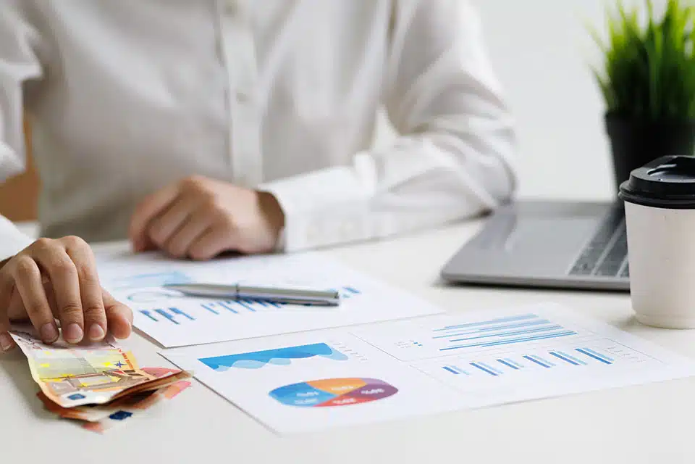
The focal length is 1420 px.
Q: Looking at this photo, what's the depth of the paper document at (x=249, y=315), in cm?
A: 102 cm from the camera.
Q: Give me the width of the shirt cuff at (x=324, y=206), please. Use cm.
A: roughly 7 cm
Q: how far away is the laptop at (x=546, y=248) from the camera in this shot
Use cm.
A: About 118 cm from the camera.
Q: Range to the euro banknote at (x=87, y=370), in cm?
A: Close to 90 cm.
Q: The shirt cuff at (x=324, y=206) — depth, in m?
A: Around 1.28 m.
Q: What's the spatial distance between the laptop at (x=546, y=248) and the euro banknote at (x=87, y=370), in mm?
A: 440 mm
